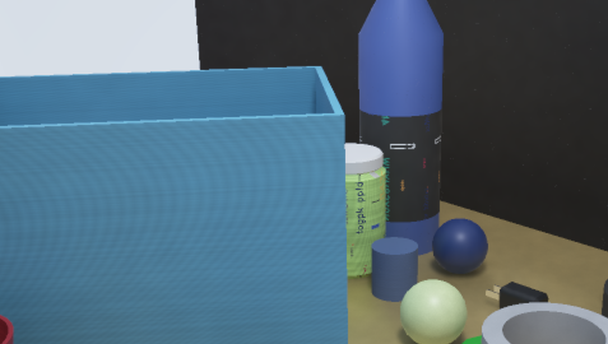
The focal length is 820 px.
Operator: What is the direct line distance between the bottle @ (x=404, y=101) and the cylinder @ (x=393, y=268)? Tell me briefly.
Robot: From the bottle @ (x=404, y=101) to the cylinder @ (x=393, y=268) it is 175 millimetres.
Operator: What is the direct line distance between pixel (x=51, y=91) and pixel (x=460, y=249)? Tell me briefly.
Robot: From pixel (x=51, y=91) to pixel (x=460, y=249) it is 408 millimetres.
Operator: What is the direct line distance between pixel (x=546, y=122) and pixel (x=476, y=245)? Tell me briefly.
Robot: From pixel (x=546, y=122) to pixel (x=476, y=245) it is 322 millimetres.
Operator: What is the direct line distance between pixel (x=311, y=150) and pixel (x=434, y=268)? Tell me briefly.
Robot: From pixel (x=311, y=150) to pixel (x=434, y=268) it is 332 millimetres.
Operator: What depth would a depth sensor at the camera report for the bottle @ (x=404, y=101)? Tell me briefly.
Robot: In this image, the depth of the bottle @ (x=404, y=101) is roughly 829 millimetres.
